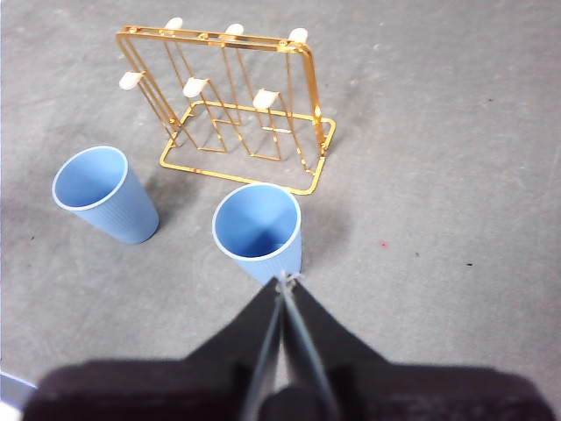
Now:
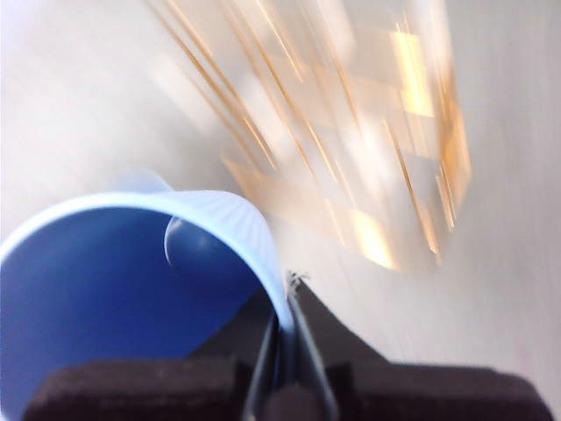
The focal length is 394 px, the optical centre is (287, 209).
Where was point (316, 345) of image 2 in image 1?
on the gripper
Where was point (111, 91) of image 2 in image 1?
[36, 108]
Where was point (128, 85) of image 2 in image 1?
[52, 102]
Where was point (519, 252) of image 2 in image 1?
[370, 182]
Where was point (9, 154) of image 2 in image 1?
out of view
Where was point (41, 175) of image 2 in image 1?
out of view
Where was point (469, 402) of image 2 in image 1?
on the gripper
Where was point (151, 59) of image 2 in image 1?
[74, 82]
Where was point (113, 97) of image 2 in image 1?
[37, 113]
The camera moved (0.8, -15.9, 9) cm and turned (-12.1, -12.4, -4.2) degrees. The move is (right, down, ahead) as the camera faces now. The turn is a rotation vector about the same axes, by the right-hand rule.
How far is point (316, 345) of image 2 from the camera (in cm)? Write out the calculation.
Same point in image 1: it moves with the camera, so can't triangulate
Depth by eye ≈ 8.6 cm
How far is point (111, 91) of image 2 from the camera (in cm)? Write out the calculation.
Same point in image 1: (36, 108)
Lens distortion: small
Corrected for the turn = (36, 108) rotated by (12.1, 12.4, 4.2) degrees = (139, 14)
Shift in y = 14 - 91 = -77 px
Pixels from centre = 14 - 209 = -195 px
Depth = (focal length * move down - pixels from centre * move ahead) / shift = (394 * (-15.9) - (-195) * 9) / (-77) = (-6264.6 - (-1755)) / (-77) = -4509.6 / (-77) = 58.6 cm
